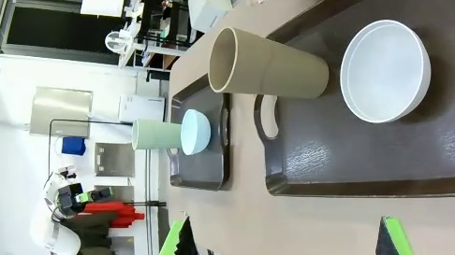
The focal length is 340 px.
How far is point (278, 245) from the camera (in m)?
0.591
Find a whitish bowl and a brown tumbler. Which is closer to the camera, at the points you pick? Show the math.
Whitish bowl: pixel (387, 70), depth ≈ 38.6 cm
Brown tumbler: pixel (269, 68), depth ≈ 43.0 cm
Depths: 38.6 < 43.0
Closer: whitish bowl
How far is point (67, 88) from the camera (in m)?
3.682
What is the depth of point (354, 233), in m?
0.448
